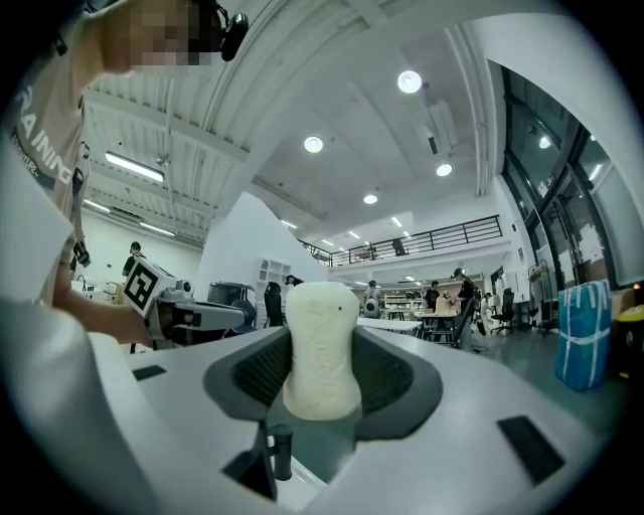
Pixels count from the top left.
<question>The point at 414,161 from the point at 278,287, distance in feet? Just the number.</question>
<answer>20.2</answer>
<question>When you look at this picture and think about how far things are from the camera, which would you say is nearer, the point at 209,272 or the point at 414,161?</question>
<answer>point at 209,272</answer>
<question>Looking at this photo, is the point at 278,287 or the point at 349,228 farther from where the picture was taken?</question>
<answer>point at 349,228</answer>
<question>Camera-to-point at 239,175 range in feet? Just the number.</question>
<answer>5.6</answer>
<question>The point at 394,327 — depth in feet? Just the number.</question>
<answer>3.9</answer>
